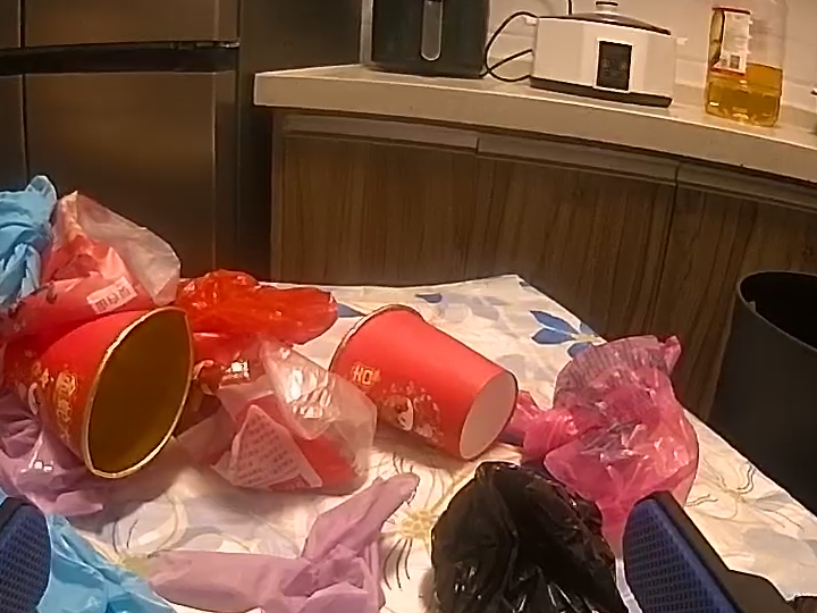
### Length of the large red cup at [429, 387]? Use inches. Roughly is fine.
Around 4 inches, longest side.

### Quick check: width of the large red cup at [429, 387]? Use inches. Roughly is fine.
2 inches or so.

